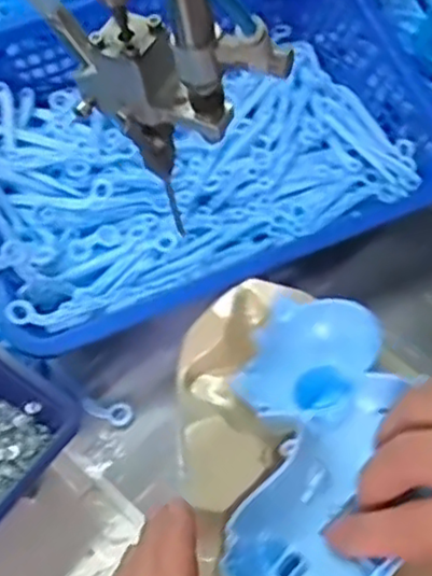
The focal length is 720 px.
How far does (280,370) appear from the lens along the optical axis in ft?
1.198

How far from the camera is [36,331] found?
14.93 inches

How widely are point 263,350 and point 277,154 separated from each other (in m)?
0.161

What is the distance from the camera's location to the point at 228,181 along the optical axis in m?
0.469

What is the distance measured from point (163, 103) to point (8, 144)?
9.36 inches

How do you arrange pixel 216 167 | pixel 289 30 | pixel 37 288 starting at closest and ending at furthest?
pixel 37 288
pixel 216 167
pixel 289 30

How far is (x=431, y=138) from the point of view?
0.460 m

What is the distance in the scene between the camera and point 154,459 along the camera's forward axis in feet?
1.279

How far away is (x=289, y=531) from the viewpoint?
0.306 metres

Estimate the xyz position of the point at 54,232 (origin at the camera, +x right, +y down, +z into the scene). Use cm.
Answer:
(-9.6, -3.3, 42.2)

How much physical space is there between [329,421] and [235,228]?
0.166 meters

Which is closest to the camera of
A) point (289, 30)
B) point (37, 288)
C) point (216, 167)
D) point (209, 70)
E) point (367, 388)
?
point (209, 70)

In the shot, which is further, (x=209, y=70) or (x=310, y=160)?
(x=310, y=160)

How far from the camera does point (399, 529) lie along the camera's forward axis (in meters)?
0.273

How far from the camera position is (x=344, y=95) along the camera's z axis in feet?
1.627

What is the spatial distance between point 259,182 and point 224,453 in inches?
7.80

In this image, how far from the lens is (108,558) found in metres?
0.356

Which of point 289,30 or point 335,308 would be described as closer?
point 335,308

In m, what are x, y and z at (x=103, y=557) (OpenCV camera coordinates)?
(-0.057, 0.136, 0.356)

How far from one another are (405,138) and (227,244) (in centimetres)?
13.4

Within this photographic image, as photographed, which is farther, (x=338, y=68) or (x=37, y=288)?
(x=338, y=68)

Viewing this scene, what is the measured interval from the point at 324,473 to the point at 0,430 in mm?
168

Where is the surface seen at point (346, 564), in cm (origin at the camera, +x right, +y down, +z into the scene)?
(5.3, 11.3, 29.0)
